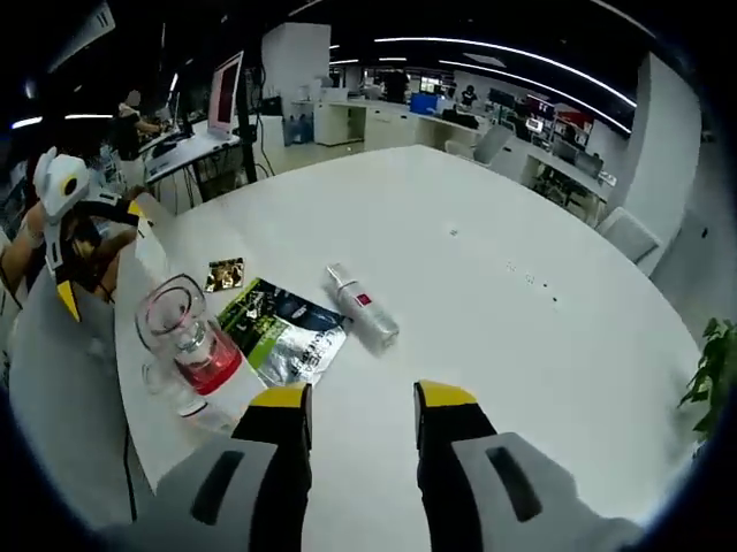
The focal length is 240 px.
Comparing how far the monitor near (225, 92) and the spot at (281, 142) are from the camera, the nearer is the monitor near (225, 92).
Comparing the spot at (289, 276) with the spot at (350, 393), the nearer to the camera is the spot at (350, 393).
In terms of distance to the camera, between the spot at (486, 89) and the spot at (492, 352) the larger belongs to the spot at (486, 89).
